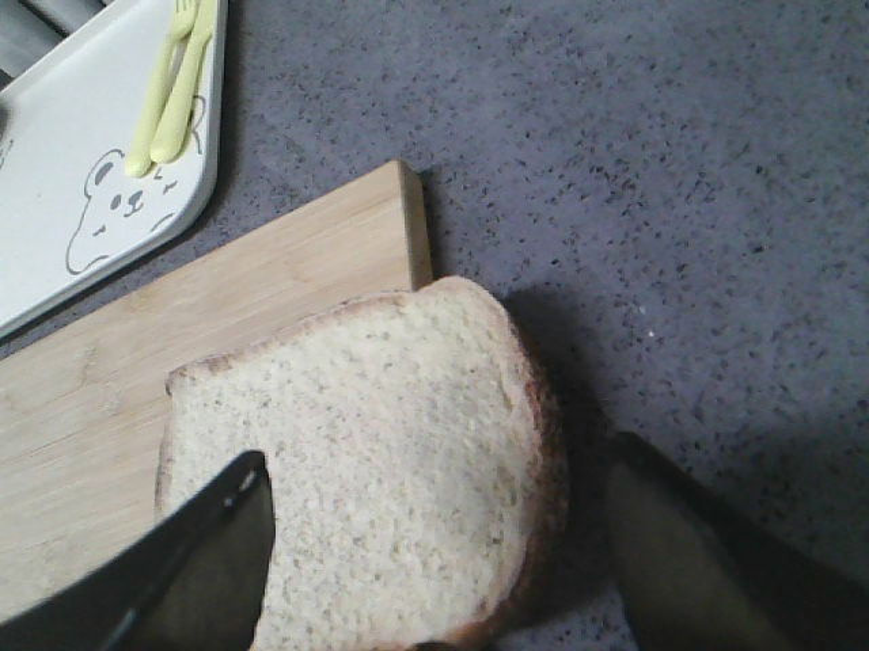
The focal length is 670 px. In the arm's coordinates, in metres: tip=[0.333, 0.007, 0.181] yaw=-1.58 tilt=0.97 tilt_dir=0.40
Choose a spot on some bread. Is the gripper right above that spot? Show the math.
Bread: at (399, 414)
Spot straight below the gripper: (559, 538)
Error right in the image ≈ -0.042 m
Error up in the image ≈ 0.038 m
Image right, in the arm's axes = (cos(yaw), sin(yaw)) = (cos(-1.58), sin(-1.58)) = (-0.009, -1.000)
Image up, in the arm's axes = (-sin(yaw), cos(yaw)) = (1.000, -0.009)
Move = error right × image right + error up × image up = -0.042 × (-0.009, -1.000) + 0.038 × (1.000, -0.009) = (0.038, 0.042) m
Target = tip + move = (0.333, 0.007) + (0.038, 0.042) = (0.371, 0.049) m
Length of the move = √(0.038² + 0.042²) = 0.057 m
Lined up (within 0.02 m)? 0.057 ≥ 0.02, so no
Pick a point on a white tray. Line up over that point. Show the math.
White tray: at (76, 220)
Spot straight below the gripper: (559, 538)
Error right in the image ≈ -0.302 m
Error up in the image ≈ 0.225 m
Image right, in the arm's axes = (cos(yaw), sin(yaw)) = (cos(-1.58), sin(-1.58)) = (-0.009, -1.000)
Image up, in the arm's axes = (-sin(yaw), cos(yaw)) = (1.000, -0.009)
Move = error right × image right + error up × image up = -0.302 × (-0.009, -1.000) + 0.225 × (1.000, -0.009) = (0.228, 0.300) m
Target = tip + move = (0.333, 0.007) + (0.228, 0.300) = (0.561, 0.307) m
Length of the move = √(0.228² + 0.300²) = 0.377 m
Lined up before moving (within 0.02 m)? 0.377 ≥ 0.02, so no
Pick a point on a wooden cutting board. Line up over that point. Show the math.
Wooden cutting board: at (83, 393)
Spot straight below the gripper: (559, 538)
Error right in the image ≈ -0.226 m
Error up in the image ≈ 0.089 m
Image right, in the arm's axes = (cos(yaw), sin(yaw)) = (cos(-1.58), sin(-1.58)) = (-0.009, -1.000)
Image up, in the arm's axes = (-sin(yaw), cos(yaw)) = (1.000, -0.009)
Move = error right × image right + error up × image up = -0.226 × (-0.009, -1.000) + 0.089 × (1.000, -0.009) = (0.091, 0.225) m
Target = tip + move = (0.333, 0.007) + (0.091, 0.225) = (0.424, 0.232) m
Length of the move = √(0.091² + 0.225²) = 0.243 m
Lined up before moving (within 0.02 m)? 0.243 ≥ 0.02, so no
